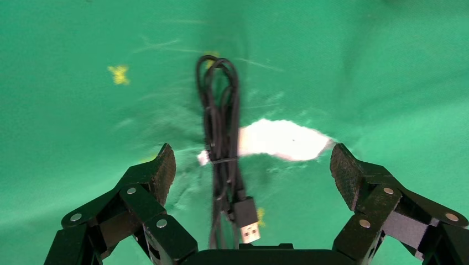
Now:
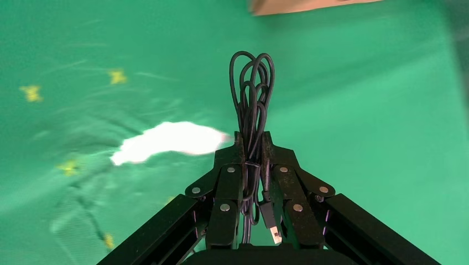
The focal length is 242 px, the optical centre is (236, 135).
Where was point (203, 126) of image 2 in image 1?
[306, 127]
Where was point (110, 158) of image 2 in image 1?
[197, 156]
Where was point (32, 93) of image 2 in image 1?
[120, 75]
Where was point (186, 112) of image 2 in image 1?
[288, 110]
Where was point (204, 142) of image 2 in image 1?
[306, 147]
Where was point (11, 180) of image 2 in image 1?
[91, 171]
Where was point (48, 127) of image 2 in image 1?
[133, 115]
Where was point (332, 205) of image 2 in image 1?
on the gripper
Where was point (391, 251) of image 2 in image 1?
on the gripper
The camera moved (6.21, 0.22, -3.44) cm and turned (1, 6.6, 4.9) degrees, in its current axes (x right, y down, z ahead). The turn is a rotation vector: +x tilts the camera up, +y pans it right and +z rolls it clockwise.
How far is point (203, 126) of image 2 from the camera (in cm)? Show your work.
Same point in image 1: (306, 127)
Lens distortion: small
Corrected for the turn = (306, 127) rotated by (-1, -6.6, -4.9) degrees = (276, 127)
Shift in x = 276 - 203 = 73 px
Pixels from centre = 276 - 236 = 40 px
Depth = (focal length * move right - pixels from centre * move ahead) / shift = (242 * 6.21 - 40 * (-3.44)) / 73 = (1502.82 - (-137.6)) / 73 = 1640.42 / 73 = 22.5 cm
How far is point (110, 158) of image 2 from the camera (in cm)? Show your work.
Same point in image 1: (197, 156)
Lens distortion: small
Corrected for the turn = (197, 156) rotated by (-1, -6.6, -4.9) degrees = (170, 165)
Shift in x = 170 - 110 = 60 px
Pixels from centre = 170 - 236 = -66 px
Depth = (focal length * move right - pixels from centre * move ahead) / shift = (242 * 6.21 - (-66) * (-3.44)) / 60 = (1502.82 - 227.04) / 60 = 1275.78 / 60 = 21.3 cm
